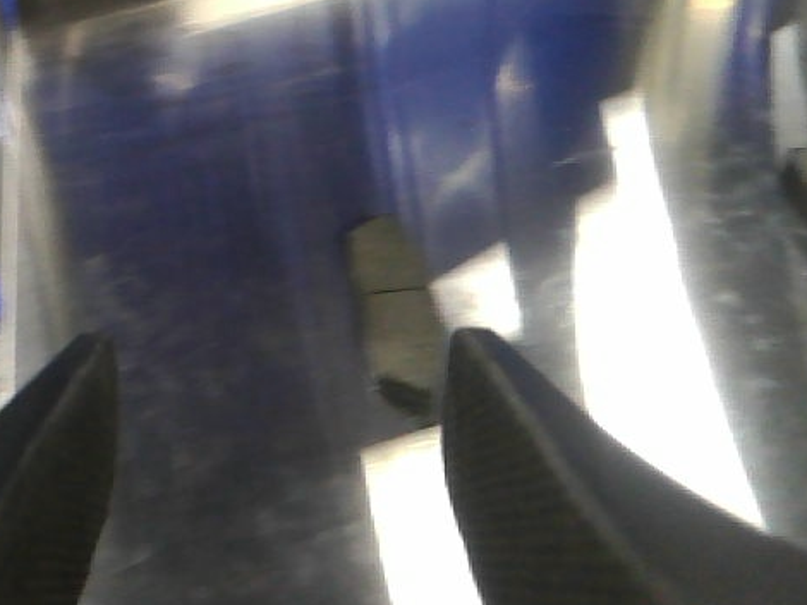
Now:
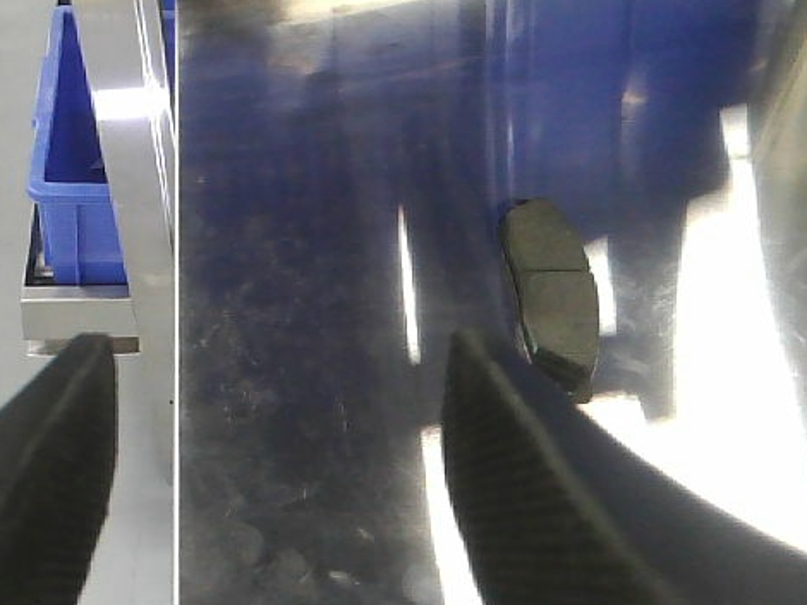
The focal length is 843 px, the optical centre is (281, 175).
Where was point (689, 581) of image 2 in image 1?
on the gripper
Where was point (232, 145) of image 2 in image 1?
[73, 183]
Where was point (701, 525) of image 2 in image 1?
on the gripper
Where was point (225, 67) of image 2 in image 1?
[66, 99]
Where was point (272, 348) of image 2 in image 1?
hidden
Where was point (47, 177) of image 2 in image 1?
out of view
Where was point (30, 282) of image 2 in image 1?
out of view
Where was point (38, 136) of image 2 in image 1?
out of view
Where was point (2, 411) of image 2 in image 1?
on the gripper
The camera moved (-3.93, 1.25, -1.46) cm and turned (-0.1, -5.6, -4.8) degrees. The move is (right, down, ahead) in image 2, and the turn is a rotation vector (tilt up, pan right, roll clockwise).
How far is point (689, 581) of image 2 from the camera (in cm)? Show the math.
In image 1: it moves with the camera, so can't triangulate
Depth: about 6.3 cm
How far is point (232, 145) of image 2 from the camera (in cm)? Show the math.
In image 1: (73, 183)
Lens distortion: small
Without the rotation = (73, 183) rotated by (0.1, 5.6, 4.8) degrees = (159, 168)
Disparity in x = 159 - 232 = -73 px
Pixels from centre = 159 - 281 = -122 px
Depth = (focal length * move right - pixels from centre * move ahead) / disparity = (843 * (-3.93) - (-122) * (-1.46)) / (-73) = (-3312.99 - 178.12) / (-73) = -3491.11 / (-73) = 47.8 cm
